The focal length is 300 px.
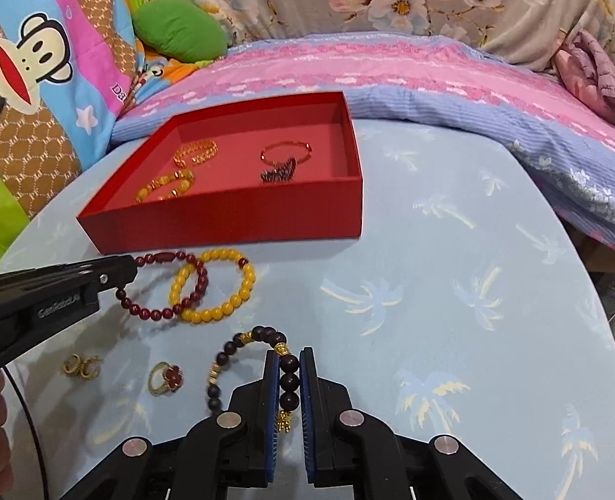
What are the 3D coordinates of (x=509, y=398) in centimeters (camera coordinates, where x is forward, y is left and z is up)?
(12.5, -11.2, -7.6)

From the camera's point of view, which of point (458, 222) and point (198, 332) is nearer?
point (198, 332)

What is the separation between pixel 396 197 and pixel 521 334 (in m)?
0.153

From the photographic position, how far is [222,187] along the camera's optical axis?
0.300 metres

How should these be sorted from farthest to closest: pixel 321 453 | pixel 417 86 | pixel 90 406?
1. pixel 417 86
2. pixel 90 406
3. pixel 321 453

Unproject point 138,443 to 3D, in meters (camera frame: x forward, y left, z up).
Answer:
(0.057, 0.043, -0.048)

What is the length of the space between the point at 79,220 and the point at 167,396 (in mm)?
177

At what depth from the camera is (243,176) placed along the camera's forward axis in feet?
1.012

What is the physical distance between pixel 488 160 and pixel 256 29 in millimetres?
1087

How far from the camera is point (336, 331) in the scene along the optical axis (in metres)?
0.170

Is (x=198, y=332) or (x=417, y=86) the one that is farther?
(x=417, y=86)

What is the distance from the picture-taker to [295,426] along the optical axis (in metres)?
0.133

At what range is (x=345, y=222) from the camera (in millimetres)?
212

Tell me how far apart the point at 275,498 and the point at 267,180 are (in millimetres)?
249

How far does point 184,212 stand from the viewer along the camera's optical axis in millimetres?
208

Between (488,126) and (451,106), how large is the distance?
57 mm

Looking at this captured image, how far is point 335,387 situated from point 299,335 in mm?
79

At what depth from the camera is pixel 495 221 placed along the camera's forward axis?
0.225m

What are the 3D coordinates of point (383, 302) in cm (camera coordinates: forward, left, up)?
(18.1, -4.7, -3.1)

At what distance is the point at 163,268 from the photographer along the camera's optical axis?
22.4 cm

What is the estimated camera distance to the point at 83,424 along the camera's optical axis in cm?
13.0

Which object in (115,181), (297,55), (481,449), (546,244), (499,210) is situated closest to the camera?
(481,449)

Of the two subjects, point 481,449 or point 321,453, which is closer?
point 321,453
